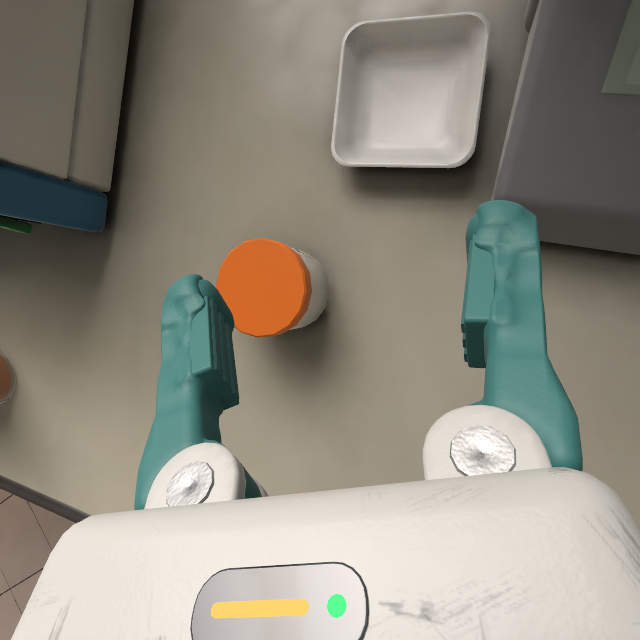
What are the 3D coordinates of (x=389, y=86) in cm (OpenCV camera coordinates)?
(4.1, -13.9, 24.5)

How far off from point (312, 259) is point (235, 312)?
0.059 metres

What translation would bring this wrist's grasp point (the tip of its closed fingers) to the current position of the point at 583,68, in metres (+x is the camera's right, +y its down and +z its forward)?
(0.103, -0.089, 0.047)

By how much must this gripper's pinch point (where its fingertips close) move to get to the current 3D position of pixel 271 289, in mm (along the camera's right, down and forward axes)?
(-32, -2, 101)

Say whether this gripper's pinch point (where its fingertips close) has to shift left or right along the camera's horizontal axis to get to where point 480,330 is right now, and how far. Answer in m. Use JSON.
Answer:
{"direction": "right", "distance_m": 0.027}

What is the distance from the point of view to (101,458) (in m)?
0.329

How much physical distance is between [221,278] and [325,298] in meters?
0.066

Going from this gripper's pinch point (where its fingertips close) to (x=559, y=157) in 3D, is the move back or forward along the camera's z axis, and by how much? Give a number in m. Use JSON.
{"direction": "forward", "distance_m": 0.063}

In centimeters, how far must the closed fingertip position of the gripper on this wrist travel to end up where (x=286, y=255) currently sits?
10.2

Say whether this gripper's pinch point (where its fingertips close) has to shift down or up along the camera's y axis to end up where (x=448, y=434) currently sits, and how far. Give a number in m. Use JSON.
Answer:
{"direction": "down", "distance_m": 0.033}

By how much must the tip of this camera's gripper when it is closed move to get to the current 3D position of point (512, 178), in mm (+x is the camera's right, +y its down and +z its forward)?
(86, -52, 72)

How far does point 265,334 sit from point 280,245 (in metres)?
0.049

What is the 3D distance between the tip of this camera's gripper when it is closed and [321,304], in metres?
0.134

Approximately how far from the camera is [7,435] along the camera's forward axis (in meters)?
0.360

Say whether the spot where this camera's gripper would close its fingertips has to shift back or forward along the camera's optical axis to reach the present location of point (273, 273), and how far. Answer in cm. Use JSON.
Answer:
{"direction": "forward", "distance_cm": 10.0}

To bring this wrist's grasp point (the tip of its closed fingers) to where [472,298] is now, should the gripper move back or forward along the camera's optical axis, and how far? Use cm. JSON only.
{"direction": "back", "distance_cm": 3.6}

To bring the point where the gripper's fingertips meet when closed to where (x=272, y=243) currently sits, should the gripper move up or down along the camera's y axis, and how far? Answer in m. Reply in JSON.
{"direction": "up", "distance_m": 0.026}

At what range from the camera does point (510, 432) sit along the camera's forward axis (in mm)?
63

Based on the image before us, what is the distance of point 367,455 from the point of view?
10.36 inches

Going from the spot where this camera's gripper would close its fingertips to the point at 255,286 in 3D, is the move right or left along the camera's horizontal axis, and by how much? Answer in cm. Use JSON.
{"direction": "left", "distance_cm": 4.1}
